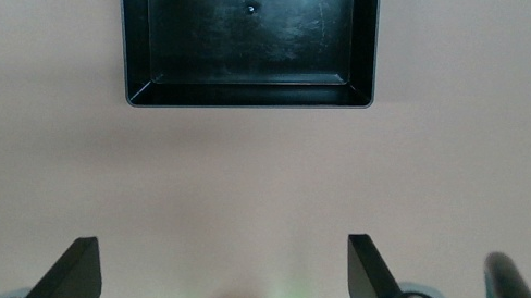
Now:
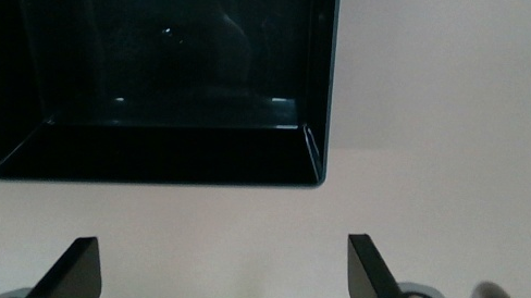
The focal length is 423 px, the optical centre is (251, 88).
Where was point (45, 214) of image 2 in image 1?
[138, 164]
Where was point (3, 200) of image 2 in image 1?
[106, 151]
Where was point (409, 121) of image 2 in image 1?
[425, 77]
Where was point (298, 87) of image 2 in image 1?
[344, 51]
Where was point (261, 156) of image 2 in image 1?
[322, 94]
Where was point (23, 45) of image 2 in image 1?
[145, 18]
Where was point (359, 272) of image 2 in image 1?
on the gripper
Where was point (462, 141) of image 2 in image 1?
[465, 93]
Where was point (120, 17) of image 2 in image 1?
out of view
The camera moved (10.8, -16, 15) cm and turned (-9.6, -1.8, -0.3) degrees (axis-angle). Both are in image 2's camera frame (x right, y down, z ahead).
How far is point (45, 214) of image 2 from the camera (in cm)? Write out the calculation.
Match in image 1: (138, 164)
Lens distortion: small
With the camera's turn undone = (138, 164) rotated by (9.6, 1.8, 0.3) degrees = (154, 91)
Shift in y = 91 - 214 = -123 px
Pixels from centre = 91 - 88 = 3 px
Depth = (focal length * move down - pixels from centre * move ahead) / shift = (423 * (-16) - 3 * 15) / (-123) = (-6768 - 45) / (-123) = -6813 / (-123) = 55.4 cm
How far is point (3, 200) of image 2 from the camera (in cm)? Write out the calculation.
Match in image 1: (106, 151)
Lens distortion: small
With the camera's turn undone = (106, 151) rotated by (9.6, 1.8, 0.3) degrees = (122, 79)
Shift in y = 79 - 200 = -121 px
Pixels from centre = 79 - 88 = -9 px
Depth = (focal length * move down - pixels from centre * move ahead) / shift = (423 * (-16) - (-9) * 15) / (-121) = (-6768 - (-135)) / (-121) = -6633 / (-121) = 54.8 cm
